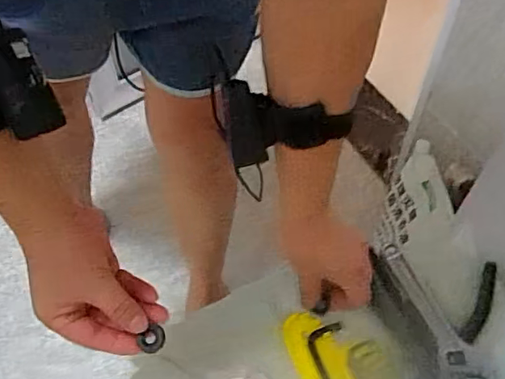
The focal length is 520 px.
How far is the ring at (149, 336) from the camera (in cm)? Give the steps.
Edge pixels: (151, 323), (151, 354)
Physical size ≈ 2.5 cm
Size in pixels = 354 - 323 = 31 px
Distance from the camera = focal length · physical size / size in pixels = 520 · 2.5 / 31 = 41.9 cm
